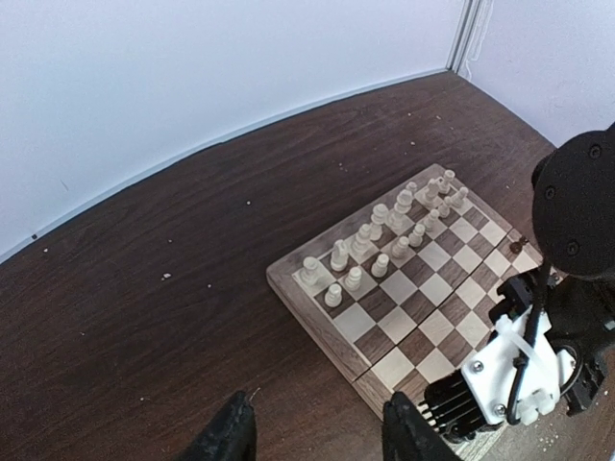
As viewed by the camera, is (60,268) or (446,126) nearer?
(60,268)

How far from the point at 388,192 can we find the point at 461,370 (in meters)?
0.285

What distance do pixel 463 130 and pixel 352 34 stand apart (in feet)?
0.875

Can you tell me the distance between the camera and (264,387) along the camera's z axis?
0.286 meters

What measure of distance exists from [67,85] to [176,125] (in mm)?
176

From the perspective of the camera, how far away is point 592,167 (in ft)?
0.295

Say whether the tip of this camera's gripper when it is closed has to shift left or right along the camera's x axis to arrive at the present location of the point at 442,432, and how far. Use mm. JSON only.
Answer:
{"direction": "right", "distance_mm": 60}

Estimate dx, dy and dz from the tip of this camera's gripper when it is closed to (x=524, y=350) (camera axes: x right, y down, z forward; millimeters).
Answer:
(107, 4, 45)

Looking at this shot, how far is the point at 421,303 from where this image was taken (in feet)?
1.033

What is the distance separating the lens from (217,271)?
1.158ft

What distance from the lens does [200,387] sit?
11.05 inches

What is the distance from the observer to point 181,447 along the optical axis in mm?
245

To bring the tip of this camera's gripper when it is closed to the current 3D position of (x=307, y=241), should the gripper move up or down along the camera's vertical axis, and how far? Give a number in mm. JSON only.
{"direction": "up", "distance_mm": 51}

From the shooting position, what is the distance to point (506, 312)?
18.0cm

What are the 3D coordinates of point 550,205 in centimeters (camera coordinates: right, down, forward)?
(9.6, -1.4, 10.9)

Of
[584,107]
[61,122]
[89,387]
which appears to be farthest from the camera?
[584,107]

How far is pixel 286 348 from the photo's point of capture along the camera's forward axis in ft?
1.016

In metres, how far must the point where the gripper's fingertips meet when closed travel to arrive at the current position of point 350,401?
0.217

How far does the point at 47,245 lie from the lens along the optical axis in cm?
35.5

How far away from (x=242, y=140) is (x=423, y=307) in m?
0.357

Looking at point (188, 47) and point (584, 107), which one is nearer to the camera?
point (188, 47)

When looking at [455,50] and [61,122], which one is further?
[455,50]

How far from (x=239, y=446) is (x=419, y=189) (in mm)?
384

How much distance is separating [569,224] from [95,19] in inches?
18.00

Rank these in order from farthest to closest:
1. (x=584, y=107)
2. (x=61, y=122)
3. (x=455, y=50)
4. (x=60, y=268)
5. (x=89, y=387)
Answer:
1. (x=455, y=50)
2. (x=584, y=107)
3. (x=60, y=268)
4. (x=61, y=122)
5. (x=89, y=387)

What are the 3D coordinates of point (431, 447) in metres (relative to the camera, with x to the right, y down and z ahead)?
(0.026, 0.047, 0.061)

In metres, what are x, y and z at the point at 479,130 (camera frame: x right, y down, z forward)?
(0.311, -0.208, 0.540)
